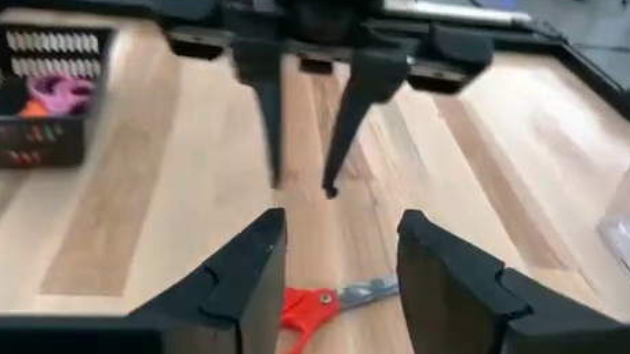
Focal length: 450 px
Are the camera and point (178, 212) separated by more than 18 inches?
no

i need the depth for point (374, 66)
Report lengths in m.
about 0.230 meters

